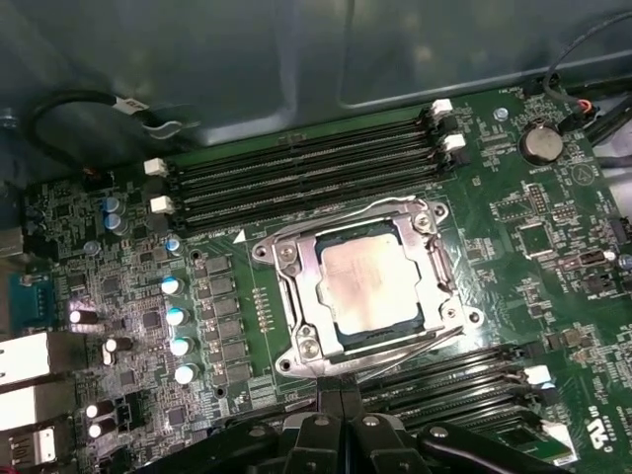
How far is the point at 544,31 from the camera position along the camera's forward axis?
184mm

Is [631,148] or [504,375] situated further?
[631,148]

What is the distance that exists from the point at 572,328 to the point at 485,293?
0.046 metres

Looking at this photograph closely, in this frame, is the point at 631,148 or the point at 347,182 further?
the point at 631,148

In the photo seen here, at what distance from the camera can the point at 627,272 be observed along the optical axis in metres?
0.199

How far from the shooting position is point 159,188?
18.4 centimetres

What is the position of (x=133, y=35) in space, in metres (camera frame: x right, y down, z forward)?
(-0.063, -0.072, 0.135)

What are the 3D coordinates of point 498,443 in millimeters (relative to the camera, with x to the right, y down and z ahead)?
(47, 52, 100)

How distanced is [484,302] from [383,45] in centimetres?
13.0

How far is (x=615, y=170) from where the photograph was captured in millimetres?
232

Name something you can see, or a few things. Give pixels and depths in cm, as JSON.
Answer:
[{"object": "cpu cover", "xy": [439, 272], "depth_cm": 19.1}]

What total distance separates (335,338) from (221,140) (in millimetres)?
119

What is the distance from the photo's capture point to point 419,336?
7.24 inches

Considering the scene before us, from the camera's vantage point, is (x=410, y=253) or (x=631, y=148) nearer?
(x=410, y=253)

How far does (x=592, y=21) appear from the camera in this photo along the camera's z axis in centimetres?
18.6

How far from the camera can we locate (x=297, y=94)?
0.188 metres

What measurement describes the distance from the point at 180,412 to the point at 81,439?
0.044 meters

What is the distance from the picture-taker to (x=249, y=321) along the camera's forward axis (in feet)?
0.617
